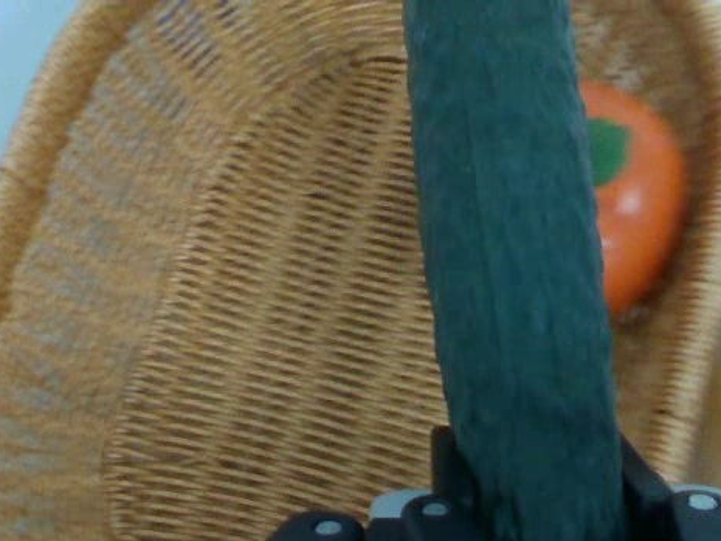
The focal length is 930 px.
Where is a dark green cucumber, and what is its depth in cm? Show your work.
Location: (498, 123)
Opposite edges: (434, 319), (603, 299)
Size in pixels = sqrt((603 - 434)**2 + (319 - 299)**2) = 170 px
True size ~ 2.9 cm
Distance = focal length * true size / size in pixels = 930 * 2.9 / 170 = 15.9 cm
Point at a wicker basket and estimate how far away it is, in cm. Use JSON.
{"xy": [179, 357], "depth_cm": 39.2}
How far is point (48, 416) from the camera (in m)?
0.379
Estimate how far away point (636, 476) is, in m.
0.160
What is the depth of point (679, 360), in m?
0.290
